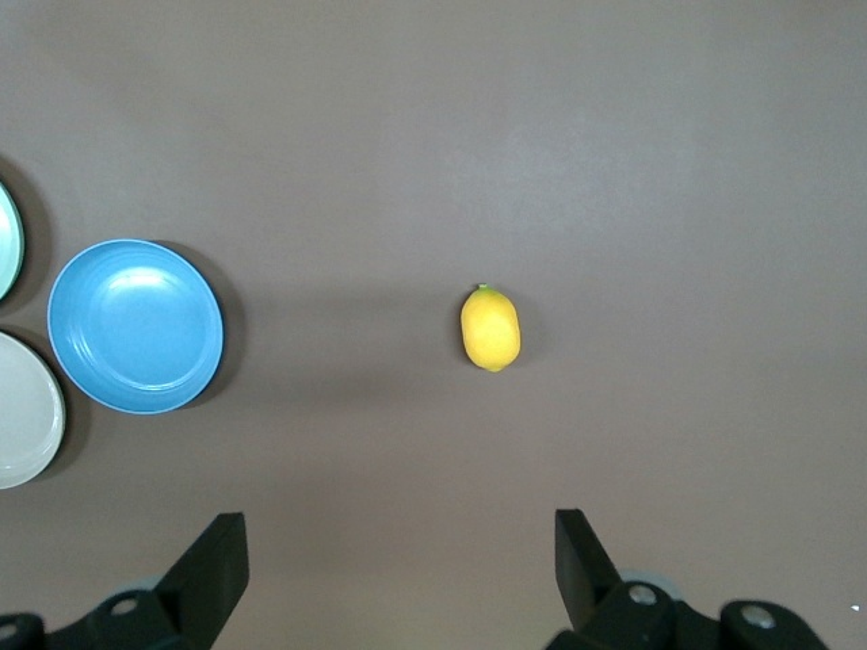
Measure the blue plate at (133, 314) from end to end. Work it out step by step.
Actual size ≈ 19.5 cm
Endpoints: (135, 240), (135, 412)
Size in pixels = 412 − 240 = 172 px
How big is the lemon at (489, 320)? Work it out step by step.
Actual size ≈ 9.3 cm
Endpoints: (484, 284), (496, 371)
Size in pixels = √((496 − 484)² + (371 − 284)²) = 88 px
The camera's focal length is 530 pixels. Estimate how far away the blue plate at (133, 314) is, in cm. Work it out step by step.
Depth = focal length × actual size ÷ size in pixels = 530 × 19.5 ÷ 172 = 60.1 cm
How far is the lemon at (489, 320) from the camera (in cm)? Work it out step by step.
Depth = focal length × actual size ÷ size in pixels = 530 × 9.3 ÷ 88 = 56.0 cm
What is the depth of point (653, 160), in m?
0.543
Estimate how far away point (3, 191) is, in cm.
57.1
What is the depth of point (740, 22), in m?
0.516
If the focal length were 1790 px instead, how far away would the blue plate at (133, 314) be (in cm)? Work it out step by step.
Depth = focal length × actual size ÷ size in pixels = 1790 × 19.5 ÷ 172 = 202.9 cm
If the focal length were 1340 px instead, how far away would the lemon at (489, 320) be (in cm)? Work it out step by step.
Depth = focal length × actual size ÷ size in pixels = 1340 × 9.3 ÷ 88 = 141.6 cm
